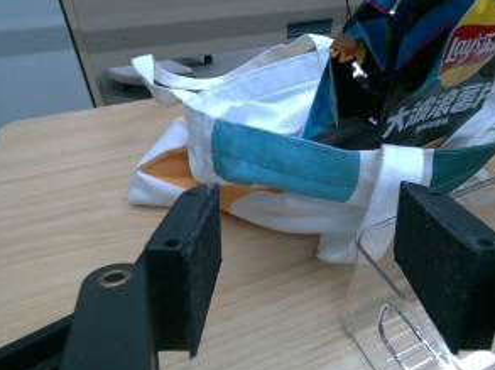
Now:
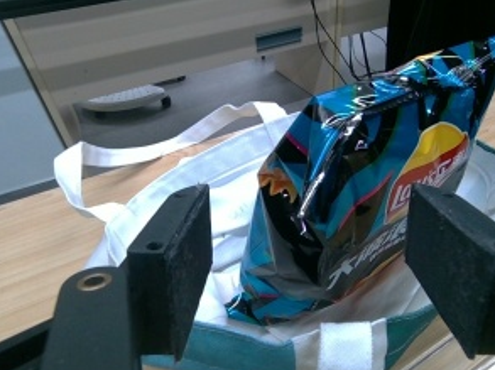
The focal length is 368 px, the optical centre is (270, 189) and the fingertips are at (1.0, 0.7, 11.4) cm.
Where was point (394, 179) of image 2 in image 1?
[452, 29]
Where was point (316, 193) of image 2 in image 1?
[393, 28]
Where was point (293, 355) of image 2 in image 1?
[358, 164]
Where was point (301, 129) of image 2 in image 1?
out of view
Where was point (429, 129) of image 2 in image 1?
out of view
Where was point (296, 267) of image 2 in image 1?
[355, 120]
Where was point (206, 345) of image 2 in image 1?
[287, 155]
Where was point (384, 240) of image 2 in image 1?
[431, 110]
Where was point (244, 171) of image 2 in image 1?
[295, 92]
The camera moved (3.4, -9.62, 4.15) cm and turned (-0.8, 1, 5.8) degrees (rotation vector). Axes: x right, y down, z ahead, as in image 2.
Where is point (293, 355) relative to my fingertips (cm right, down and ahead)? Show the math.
Same point in image 1: (358, 164)
Lens distortion: small
Without the rotation = (358, 164) rotated by (0.8, -1, -5.8) degrees = (348, 151)
Disparity in y = 151 - 355 = -204 px
Pixels from centre = 151 - 189 = -38 px
Depth = (focal length * move down - pixels from centre * move ahead) / disparity = (368 * (-9.62) - (-38) * 4.15) / (-204) = (-3540.16 - (-157.7)) / (-204) = -3382.46 / (-204) = 16.6 cm
Right of the camera = (x - centre x) * depth / focal length = (293 - 270) * 16.6 / 368 = 1.0 cm
Down from the camera = (y - centre y) * depth / focal length = (355 - 189) * 16.6 / 368 = 7.5 cm
Offset = (right, down, depth) - fingertips = (1.0, 7.5, 16.6) - (1.0, 0.7, 11.4) = (0.0, 6.8, 5.2) cm
Between the fingers? no
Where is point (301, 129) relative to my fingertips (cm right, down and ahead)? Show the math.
Same point in image 1: out of view, so can't triangulate
Depth by eye ~ 17.4 cm
Right of the camera = (x - centre x) * depth / focal length = (301 - 270) * 17.4 / 368 = 1.5 cm
Down from the camera = (y - centre y) * depth / focal length = (129 - 189) * 17.4 / 368 = -2.8 cm
Offset = (right, down, depth) - fingertips = (1.5, -2.8, 17.4) - (1.0, 0.7, 11.4) = (0.5, -3.5, 6.0) cm
Between the fingers? no
